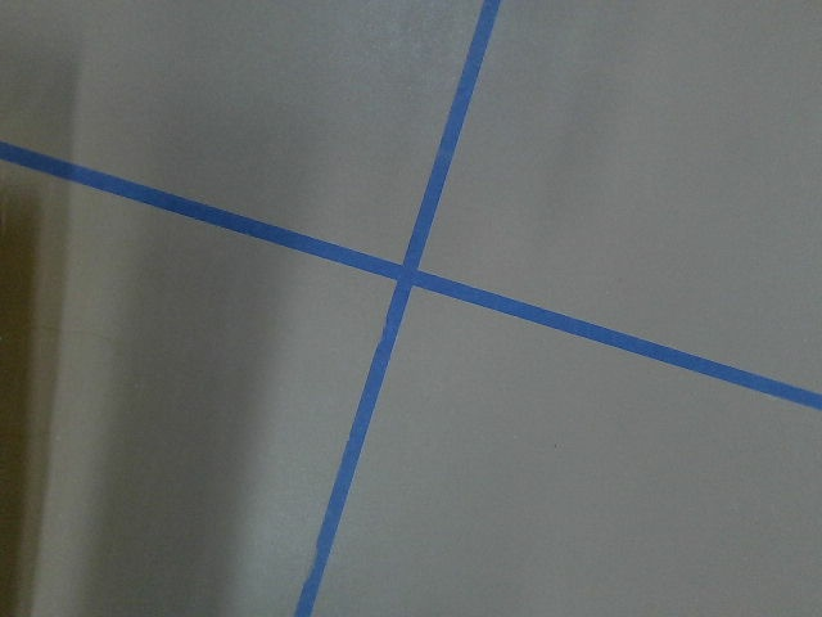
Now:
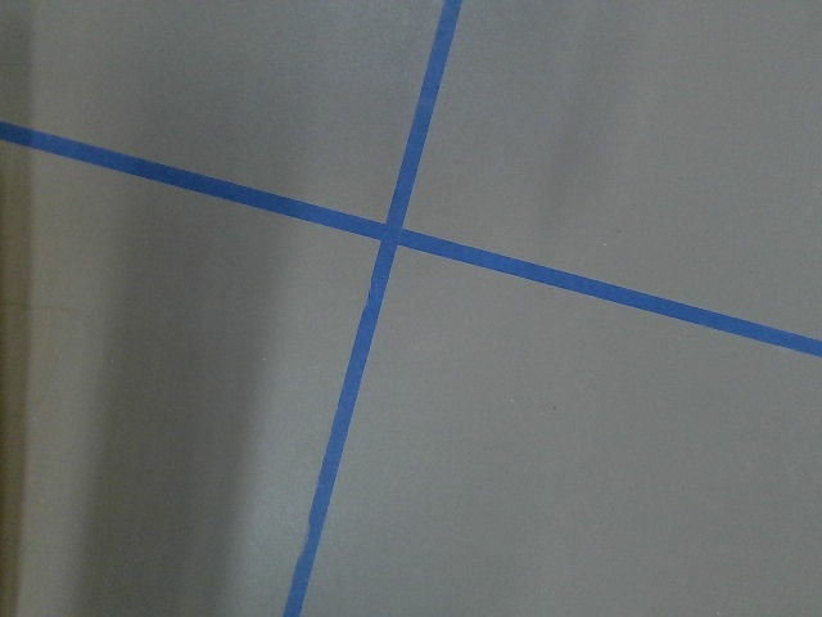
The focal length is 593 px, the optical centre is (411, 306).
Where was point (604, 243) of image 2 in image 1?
[607, 291]
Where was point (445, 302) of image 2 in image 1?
[455, 341]
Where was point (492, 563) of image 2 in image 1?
[490, 594]
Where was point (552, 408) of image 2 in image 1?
[553, 445]
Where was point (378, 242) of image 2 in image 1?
[394, 282]
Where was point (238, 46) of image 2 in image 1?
[271, 95]
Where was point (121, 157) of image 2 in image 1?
[155, 193]
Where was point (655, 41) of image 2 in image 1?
[661, 105]
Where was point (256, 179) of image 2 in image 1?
[281, 218]
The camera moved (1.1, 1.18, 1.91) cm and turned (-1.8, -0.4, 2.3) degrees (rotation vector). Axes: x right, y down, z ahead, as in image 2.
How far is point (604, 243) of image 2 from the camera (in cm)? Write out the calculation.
Match in image 1: (607, 291)
Lens distortion: small
With the camera's turn undone = (607, 291) rotated by (1.8, 0.4, -2.3) degrees = (611, 264)
Parallax in y = 264 − 243 = 21 px
Pixels from centre = 264 − 306 = -42 px
Depth = (focal length × move down − pixels from centre × move ahead) / parallax = (593 × 1.18 − (-42) × 1.91) / 21 = (699.74 − (-80.22)) / 21 = 779.96 / 21 = 37.1 cm
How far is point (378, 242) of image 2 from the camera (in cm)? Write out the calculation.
Match in image 1: (394, 282)
Lens distortion: small
With the camera's turn undone = (394, 282) rotated by (1.8, 0.4, -2.3) degrees = (397, 264)
Parallax in y = 264 − 242 = 22 px
Pixels from centre = 264 − 306 = -42 px
Depth = (focal length × move down − pixels from centre × move ahead) / parallax = (593 × 1.18 − (-42) × 1.91) / 22 = (699.74 − (-80.22)) / 22 = 779.96 / 22 = 35.5 cm
